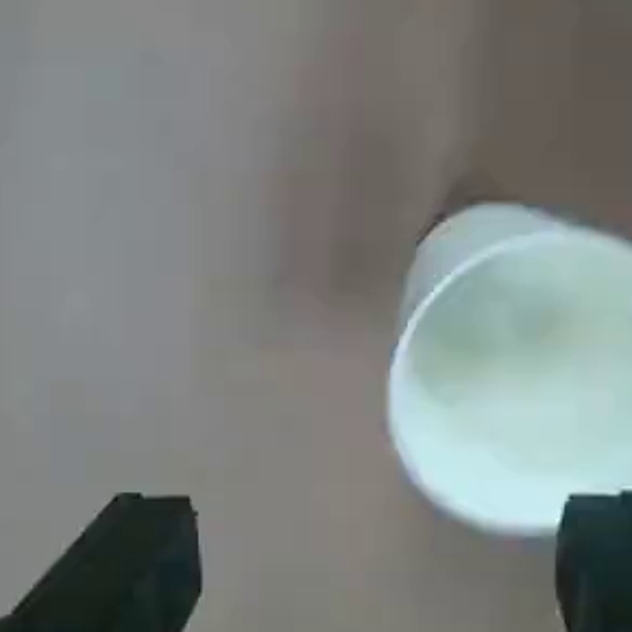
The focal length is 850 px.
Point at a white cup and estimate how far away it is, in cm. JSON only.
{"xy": [548, 349], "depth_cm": 28.1}
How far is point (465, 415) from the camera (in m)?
0.26
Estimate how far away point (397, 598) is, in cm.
31.1
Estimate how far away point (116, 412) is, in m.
0.28
